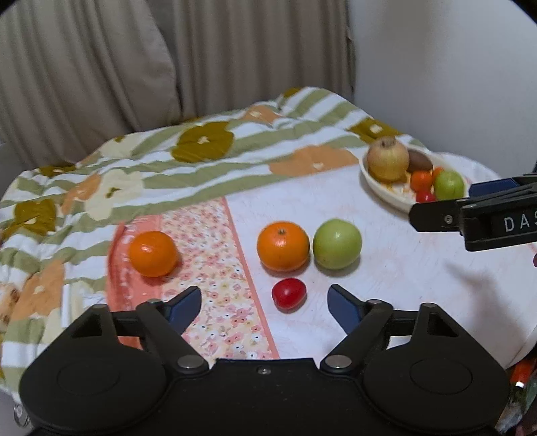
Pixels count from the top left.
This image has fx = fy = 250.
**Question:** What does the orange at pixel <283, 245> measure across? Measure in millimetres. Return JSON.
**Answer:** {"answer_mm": 58}

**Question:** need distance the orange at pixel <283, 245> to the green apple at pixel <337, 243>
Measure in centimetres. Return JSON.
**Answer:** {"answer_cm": 5.7}

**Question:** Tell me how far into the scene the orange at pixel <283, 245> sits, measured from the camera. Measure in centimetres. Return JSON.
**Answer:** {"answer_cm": 26.3}

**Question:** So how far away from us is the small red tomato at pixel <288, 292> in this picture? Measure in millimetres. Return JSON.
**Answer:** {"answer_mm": 241}

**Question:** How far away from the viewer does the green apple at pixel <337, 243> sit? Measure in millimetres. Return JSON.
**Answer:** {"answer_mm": 248}

